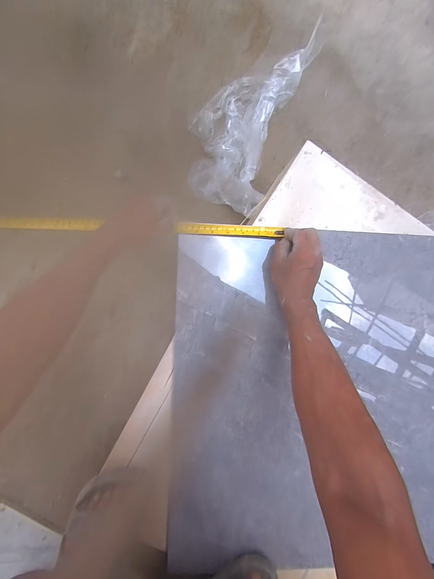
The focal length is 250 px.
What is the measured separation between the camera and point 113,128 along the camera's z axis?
0.612 metres

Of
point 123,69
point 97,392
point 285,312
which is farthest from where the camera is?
point 123,69

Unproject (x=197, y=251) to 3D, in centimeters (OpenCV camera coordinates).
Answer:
(-3.2, -6.2, 41.6)

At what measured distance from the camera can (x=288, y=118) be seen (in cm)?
63.8

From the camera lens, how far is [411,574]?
0.182 meters

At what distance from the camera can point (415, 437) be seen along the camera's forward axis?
46.8 cm

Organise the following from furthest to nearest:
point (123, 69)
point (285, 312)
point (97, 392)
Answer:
point (123, 69) → point (97, 392) → point (285, 312)

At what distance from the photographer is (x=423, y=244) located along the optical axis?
449mm

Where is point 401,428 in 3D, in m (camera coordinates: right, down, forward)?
(0.337, 0.252, 0.463)

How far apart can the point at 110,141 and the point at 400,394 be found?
0.815 meters

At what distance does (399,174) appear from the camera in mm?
677

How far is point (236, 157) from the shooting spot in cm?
59.1

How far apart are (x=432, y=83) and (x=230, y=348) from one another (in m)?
0.861

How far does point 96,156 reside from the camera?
1.992 feet

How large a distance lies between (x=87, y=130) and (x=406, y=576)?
2.745 feet

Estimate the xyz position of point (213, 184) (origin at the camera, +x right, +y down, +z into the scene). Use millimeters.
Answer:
(-8, -256, 620)

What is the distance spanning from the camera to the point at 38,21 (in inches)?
22.94

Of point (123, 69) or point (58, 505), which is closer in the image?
point (58, 505)

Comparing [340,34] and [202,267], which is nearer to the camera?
[202,267]

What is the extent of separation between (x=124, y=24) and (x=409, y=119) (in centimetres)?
75.1

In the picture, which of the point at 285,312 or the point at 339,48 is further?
the point at 339,48

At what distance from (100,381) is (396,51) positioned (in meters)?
1.062

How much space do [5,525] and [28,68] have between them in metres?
0.881
